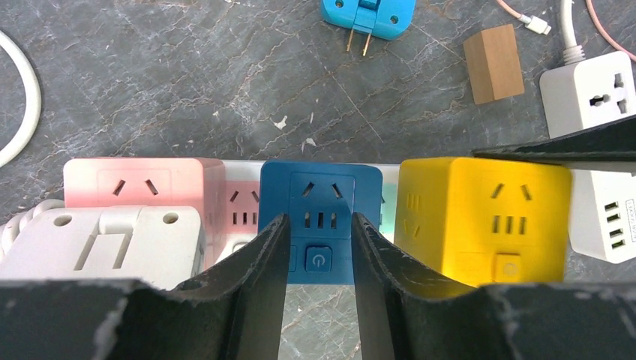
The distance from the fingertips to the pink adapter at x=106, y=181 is 9.5 cm.
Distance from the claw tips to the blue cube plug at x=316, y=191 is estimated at 1.4 cm.
